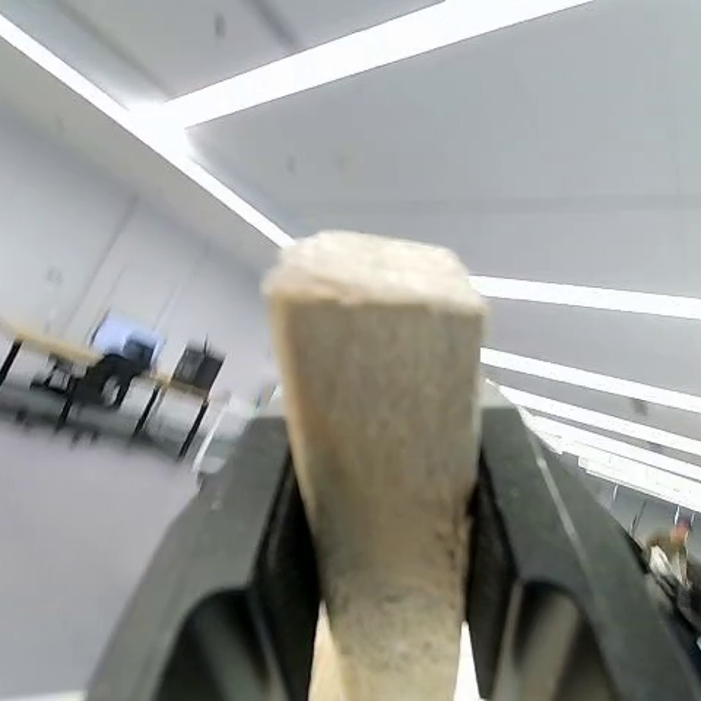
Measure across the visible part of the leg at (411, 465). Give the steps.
Physical size ~ 2.5 cm
Edges: (294, 465), (476, 465)
Size in the image = 476 - 294 = 182 px
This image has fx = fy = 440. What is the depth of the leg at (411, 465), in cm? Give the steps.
Depth = focal length * physical size / size in the image = 440 * 2.5 / 182 = 6.0 cm
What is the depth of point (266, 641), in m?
0.055
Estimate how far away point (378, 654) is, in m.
0.078
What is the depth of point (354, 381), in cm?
5.8
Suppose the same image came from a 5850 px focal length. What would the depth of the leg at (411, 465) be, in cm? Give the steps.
Depth = focal length * physical size / size in the image = 5850 * 2.5 / 182 = 80.4 cm
